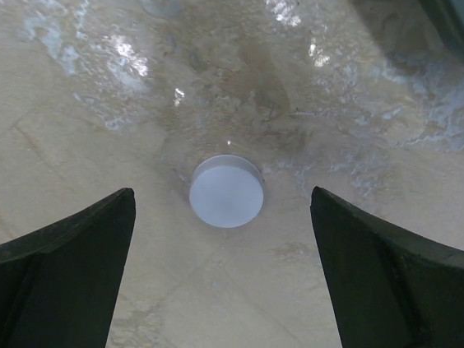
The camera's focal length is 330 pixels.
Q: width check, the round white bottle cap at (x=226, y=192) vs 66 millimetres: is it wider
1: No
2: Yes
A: 1
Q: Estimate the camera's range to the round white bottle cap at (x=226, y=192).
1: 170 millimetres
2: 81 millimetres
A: 1
